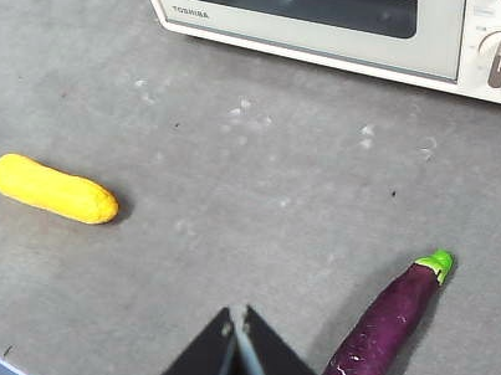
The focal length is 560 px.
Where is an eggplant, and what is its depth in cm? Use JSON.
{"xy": [386, 332], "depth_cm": 35.3}
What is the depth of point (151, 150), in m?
0.527
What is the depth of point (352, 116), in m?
0.493
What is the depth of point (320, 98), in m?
0.512
